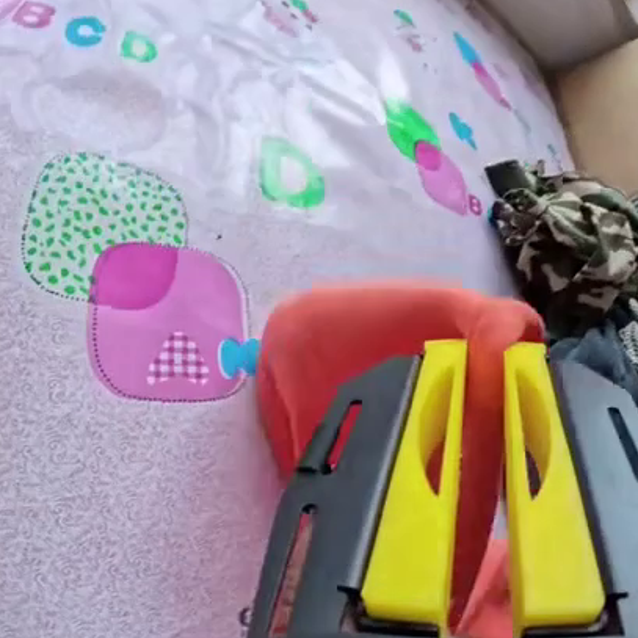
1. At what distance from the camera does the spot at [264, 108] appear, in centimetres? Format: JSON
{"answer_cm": 52.1}
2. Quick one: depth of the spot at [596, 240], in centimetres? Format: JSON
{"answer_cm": 67.1}
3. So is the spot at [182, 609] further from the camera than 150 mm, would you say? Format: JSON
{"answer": true}
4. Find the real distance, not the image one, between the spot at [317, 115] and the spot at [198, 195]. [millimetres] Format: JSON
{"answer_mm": 239}
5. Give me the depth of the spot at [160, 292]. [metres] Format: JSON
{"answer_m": 0.380}
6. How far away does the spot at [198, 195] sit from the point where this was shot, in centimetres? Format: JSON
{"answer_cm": 43.1}
